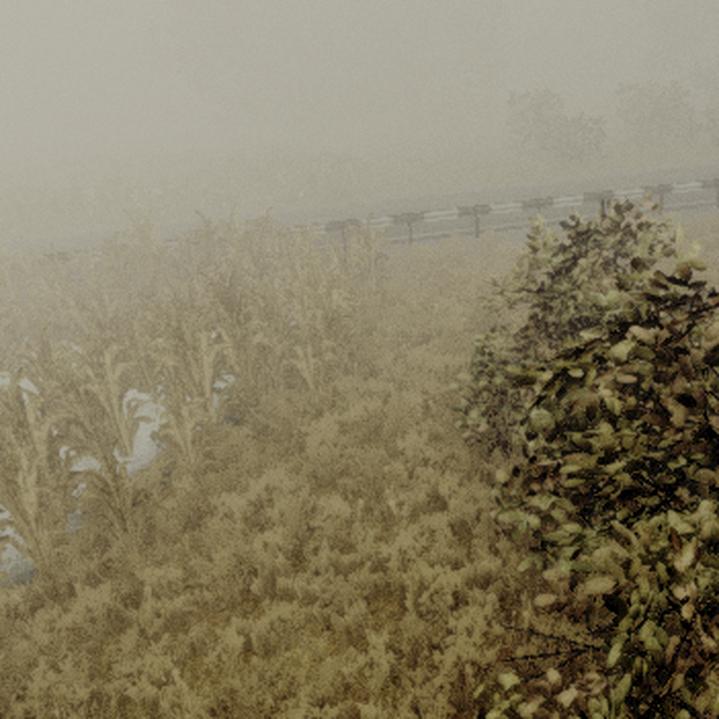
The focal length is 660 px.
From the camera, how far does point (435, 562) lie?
22.6 feet

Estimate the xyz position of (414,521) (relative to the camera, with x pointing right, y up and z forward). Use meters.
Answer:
(0.70, -1.93, 7.91)

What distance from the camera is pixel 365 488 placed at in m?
8.13

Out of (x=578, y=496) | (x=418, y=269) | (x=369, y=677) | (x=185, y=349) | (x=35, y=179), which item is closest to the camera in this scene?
(x=578, y=496)

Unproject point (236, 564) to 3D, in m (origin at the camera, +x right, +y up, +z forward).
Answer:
(-1.19, -2.06, 6.94)

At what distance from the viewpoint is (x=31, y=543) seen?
7644mm

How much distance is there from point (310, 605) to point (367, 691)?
1.10m

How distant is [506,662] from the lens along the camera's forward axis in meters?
5.70

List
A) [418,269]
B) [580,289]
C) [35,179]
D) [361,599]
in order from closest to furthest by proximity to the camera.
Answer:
[361,599] → [580,289] → [418,269] → [35,179]

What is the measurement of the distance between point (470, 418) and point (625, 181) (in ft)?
66.1

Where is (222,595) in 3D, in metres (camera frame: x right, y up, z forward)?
(-1.30, -2.31, 6.80)

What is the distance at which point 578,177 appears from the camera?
27559 mm

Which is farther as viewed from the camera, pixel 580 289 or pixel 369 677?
pixel 580 289

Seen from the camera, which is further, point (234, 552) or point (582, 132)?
point (582, 132)

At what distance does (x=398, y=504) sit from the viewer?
26.2ft

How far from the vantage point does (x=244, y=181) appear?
3368cm

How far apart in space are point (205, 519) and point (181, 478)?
4.07 ft

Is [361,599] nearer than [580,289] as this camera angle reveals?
Yes

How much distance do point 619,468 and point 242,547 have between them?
14.1ft

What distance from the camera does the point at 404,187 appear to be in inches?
1158
